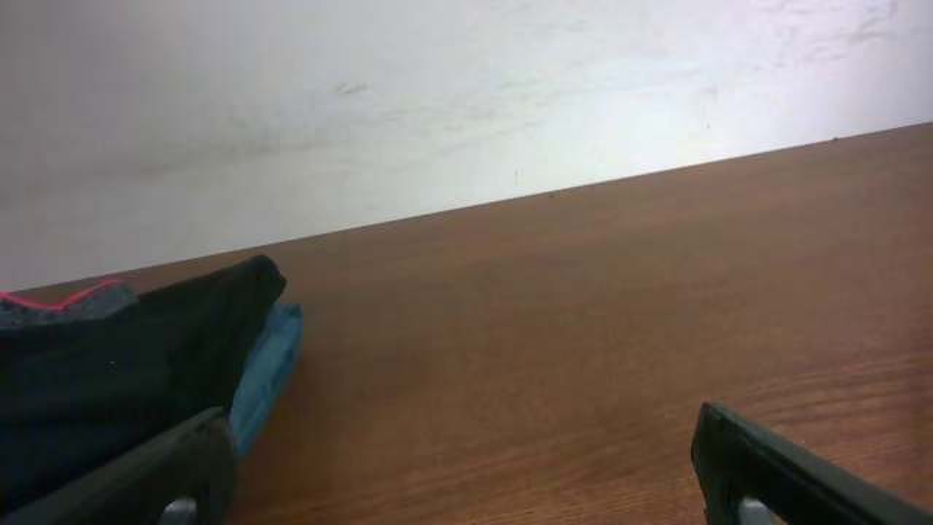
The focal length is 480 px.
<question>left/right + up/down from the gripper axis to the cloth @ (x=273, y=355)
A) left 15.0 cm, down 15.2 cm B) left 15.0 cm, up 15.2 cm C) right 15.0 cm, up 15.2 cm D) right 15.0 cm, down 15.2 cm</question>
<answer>A) left 15.0 cm, down 15.2 cm</answer>
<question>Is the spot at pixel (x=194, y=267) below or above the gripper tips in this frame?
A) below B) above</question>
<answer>B) above</answer>
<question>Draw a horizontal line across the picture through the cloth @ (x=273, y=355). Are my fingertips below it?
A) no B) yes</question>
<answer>B) yes</answer>
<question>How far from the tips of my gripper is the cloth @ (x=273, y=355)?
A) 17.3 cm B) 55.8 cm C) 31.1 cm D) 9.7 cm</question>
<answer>C) 31.1 cm</answer>
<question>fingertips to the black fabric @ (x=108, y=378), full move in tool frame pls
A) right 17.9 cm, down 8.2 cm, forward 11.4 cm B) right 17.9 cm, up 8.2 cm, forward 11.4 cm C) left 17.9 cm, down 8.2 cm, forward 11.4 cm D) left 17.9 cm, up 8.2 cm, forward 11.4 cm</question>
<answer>C) left 17.9 cm, down 8.2 cm, forward 11.4 cm</answer>
